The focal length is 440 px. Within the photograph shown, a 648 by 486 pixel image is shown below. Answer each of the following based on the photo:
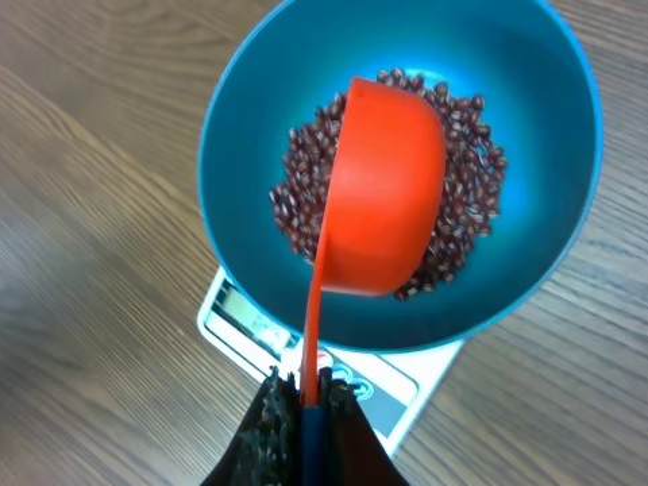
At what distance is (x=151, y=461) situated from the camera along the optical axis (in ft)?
1.050

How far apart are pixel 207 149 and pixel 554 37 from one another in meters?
0.153

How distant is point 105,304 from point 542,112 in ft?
1.085

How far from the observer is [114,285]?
348 mm

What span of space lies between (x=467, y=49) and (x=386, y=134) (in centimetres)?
13.7

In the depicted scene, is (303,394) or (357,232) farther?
(357,232)

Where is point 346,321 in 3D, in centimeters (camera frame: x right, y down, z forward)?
(1.0, 3.7, 20.5)

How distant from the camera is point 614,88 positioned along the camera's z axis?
244 millimetres

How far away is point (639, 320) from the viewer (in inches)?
9.02

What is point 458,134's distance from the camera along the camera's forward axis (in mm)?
223

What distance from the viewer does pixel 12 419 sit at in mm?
372

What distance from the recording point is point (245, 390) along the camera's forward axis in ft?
0.986

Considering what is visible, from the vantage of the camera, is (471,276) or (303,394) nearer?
(303,394)

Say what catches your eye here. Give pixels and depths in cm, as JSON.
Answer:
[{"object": "blue bowl", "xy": [240, 149], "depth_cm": 22.8}, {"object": "orange-red scoop", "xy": [384, 189], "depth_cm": 10.3}]

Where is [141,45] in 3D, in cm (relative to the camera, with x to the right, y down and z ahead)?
(-15.4, -16.7, 36.4)

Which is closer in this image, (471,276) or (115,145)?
(471,276)

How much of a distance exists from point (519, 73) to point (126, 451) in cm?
35.9

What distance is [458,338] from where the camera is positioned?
0.528 feet
